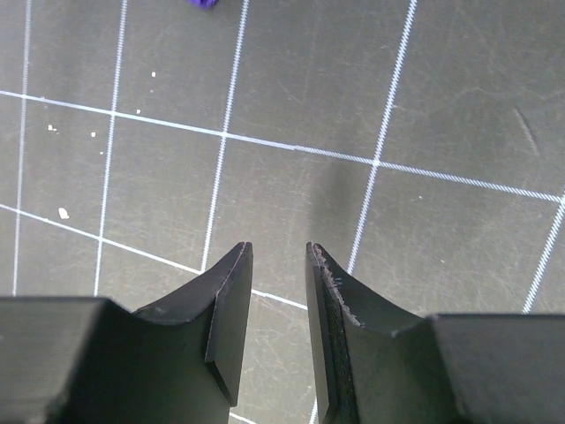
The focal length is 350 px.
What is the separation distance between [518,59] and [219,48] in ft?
0.613

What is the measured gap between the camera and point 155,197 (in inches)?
10.91

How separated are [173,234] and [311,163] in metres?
0.125

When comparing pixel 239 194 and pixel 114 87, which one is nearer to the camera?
pixel 239 194

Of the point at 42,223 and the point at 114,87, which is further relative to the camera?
the point at 42,223

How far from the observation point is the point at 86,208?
303 millimetres

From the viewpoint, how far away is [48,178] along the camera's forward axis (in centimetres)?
31.3

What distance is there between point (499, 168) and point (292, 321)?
0.166 metres

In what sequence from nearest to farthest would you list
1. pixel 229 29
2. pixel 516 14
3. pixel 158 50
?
pixel 516 14 < pixel 229 29 < pixel 158 50

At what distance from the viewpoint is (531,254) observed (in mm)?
197

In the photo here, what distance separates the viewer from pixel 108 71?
0.913ft

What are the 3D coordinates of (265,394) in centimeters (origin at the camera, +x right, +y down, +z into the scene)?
(-1.4, 14.1, 26.5)

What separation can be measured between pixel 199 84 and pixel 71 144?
0.452 feet

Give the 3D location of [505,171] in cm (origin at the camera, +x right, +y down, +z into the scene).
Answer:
(12.7, -2.3, 19.6)

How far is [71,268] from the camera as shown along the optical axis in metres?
0.317

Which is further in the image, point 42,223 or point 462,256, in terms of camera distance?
point 42,223

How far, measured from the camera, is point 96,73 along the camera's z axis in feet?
0.927

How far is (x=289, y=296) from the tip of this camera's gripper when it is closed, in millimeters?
109

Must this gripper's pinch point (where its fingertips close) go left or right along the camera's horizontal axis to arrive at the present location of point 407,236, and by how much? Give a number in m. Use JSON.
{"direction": "right", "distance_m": 0.081}

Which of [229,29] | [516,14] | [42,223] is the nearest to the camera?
[516,14]

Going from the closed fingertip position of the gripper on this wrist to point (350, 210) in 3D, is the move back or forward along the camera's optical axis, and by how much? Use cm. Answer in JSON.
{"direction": "forward", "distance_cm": 7.8}

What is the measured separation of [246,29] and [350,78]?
0.081 meters

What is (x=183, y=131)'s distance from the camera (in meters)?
0.262

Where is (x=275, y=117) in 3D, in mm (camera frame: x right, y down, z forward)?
(-5, -64, 237)

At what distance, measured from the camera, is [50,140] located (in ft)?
1.009

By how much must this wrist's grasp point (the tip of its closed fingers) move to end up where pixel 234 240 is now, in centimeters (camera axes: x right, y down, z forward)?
(-3.4, 0.4, 10.9)

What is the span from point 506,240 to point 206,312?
193mm
